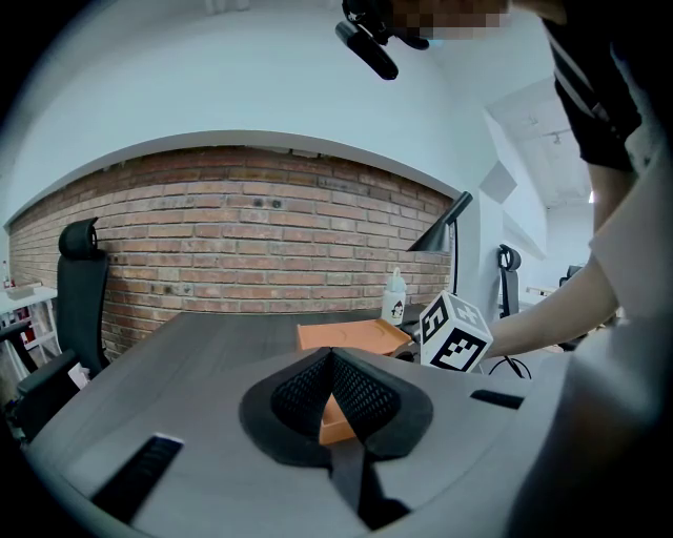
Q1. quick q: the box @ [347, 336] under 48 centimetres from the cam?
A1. Yes.

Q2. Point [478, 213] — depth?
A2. 75.2 centimetres.

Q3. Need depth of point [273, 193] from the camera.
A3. 58.8 centimetres.

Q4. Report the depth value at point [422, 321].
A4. 20.9 centimetres.

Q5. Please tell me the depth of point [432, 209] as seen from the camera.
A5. 85.8 centimetres.

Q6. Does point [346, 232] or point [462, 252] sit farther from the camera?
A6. Point [462, 252].

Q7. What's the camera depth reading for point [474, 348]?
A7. 13.0 centimetres.

